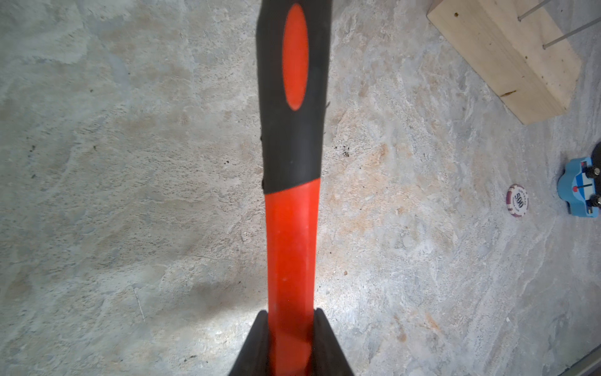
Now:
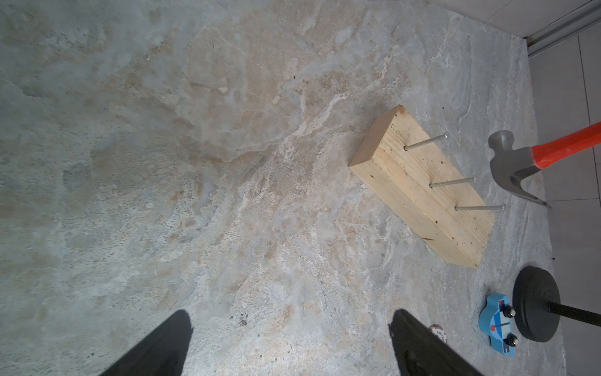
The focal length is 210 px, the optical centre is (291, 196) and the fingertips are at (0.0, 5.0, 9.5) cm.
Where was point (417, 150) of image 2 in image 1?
out of view
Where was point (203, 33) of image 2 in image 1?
out of view
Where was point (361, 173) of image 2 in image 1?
[442, 17]
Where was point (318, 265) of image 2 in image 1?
[406, 110]
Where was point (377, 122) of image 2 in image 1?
out of view
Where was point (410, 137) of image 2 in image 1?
out of view
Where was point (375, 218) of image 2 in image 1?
[455, 71]
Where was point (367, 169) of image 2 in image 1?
[452, 4]
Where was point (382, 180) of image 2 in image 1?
[469, 14]
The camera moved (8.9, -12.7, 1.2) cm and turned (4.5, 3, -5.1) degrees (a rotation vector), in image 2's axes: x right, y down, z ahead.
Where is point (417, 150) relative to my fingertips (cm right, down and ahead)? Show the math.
Same point in image 1: out of view, so can't triangulate
Depth ~ 24.6 cm
Right of the camera ~ 14.8 cm
Down from the camera ~ -5.1 cm
Offset = (right, down, depth) - fingertips = (14.8, -5.1, 24.6) - (0.0, 5.0, 9.5) = (14.8, -10.1, 15.1) cm
Is that point where the fingertips would close? no
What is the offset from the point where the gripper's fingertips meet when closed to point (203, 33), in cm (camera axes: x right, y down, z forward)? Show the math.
Same point in image 1: out of view, so can't triangulate
Depth ~ 19.9 cm
Right of the camera ~ -8.4 cm
Down from the camera ~ -14.5 cm
Offset = (right, down, depth) - fingertips = (-8.4, -14.5, 19.9) - (0.0, 5.0, 9.5) = (-8.4, -19.5, 10.4) cm
Is that point where the fingertips would close? no
